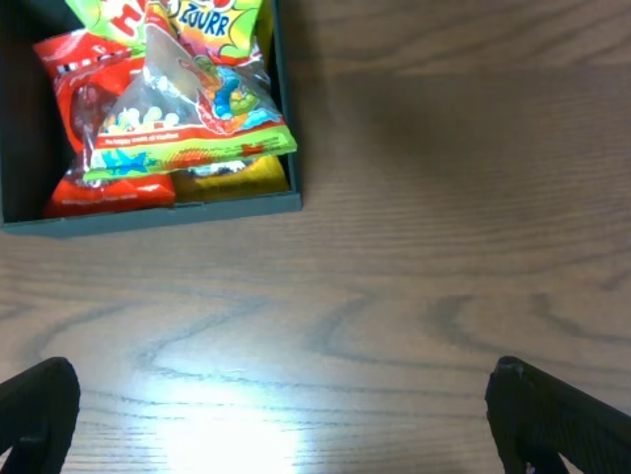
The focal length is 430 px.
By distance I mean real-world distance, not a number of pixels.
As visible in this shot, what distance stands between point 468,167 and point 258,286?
7.50 inches

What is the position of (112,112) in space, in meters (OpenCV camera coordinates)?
(-0.128, -0.078, 0.257)

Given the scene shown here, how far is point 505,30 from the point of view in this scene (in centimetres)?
35.5

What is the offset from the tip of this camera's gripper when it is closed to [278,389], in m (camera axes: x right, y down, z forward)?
(-0.021, 0.084, 0.237)

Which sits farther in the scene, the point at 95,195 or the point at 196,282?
the point at 196,282

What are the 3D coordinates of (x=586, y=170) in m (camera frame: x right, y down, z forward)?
(0.210, -0.052, 0.348)

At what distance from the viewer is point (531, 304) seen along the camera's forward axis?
0.340 metres

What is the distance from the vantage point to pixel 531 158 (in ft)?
1.143

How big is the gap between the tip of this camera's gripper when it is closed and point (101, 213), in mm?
214

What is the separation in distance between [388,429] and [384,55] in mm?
295

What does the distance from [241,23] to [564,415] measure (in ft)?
0.913

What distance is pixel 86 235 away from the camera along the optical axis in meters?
0.325

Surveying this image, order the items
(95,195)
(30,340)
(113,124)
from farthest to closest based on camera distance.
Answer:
(30,340) > (95,195) > (113,124)

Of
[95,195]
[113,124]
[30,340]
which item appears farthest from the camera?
[30,340]

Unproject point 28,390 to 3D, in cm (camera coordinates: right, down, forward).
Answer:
(-5.3, 2.9, 7.5)

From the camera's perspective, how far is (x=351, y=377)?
0.333 m

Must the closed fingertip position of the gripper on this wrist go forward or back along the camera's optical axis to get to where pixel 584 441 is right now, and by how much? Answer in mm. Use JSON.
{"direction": "back", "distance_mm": 26}

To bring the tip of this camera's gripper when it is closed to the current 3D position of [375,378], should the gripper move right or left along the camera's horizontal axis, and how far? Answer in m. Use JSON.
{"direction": "right", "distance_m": 0.054}

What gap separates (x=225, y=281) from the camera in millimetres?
336

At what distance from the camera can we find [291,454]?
328 millimetres

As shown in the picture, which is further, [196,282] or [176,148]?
[196,282]

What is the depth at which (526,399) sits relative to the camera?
0.084 meters

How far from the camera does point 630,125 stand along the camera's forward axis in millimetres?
352

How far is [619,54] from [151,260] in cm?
40.7

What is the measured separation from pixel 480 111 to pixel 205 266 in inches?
9.91

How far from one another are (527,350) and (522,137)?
165 millimetres
